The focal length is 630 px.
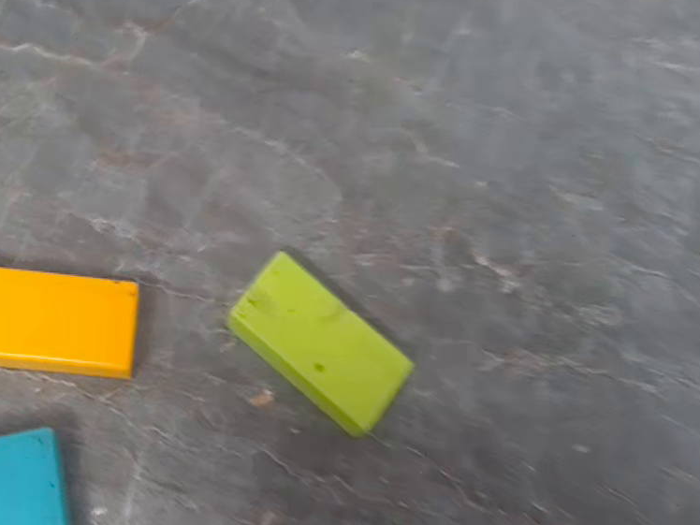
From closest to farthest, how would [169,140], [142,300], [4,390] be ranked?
[4,390] < [142,300] < [169,140]

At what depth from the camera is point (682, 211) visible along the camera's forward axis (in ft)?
1.007

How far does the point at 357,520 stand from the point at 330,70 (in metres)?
0.172

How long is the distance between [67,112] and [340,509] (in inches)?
6.84

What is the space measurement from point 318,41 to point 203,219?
9.4 cm

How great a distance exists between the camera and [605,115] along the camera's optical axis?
31.5cm

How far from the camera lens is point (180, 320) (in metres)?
0.221

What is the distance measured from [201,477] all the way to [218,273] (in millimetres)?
71

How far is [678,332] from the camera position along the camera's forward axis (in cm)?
28.2

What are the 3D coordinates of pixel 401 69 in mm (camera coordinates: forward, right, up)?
(292, 18, 75)

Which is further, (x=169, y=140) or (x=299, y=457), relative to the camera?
(x=169, y=140)

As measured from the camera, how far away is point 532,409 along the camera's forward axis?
24.9 centimetres

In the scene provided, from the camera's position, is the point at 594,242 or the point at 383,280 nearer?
the point at 383,280

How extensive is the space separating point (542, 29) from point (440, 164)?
8.9cm

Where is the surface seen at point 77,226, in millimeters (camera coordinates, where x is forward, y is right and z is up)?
(223, -102, 13)

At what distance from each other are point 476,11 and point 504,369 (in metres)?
0.156

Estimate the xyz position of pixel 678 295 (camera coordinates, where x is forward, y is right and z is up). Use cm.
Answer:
(28.9, 13.1, -1.5)

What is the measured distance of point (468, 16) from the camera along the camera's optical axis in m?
0.314

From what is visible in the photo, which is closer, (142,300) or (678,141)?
(142,300)

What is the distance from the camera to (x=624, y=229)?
294 millimetres

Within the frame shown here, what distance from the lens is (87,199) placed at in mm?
228

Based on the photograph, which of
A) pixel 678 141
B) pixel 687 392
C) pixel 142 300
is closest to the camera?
pixel 142 300

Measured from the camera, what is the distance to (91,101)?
0.243 meters
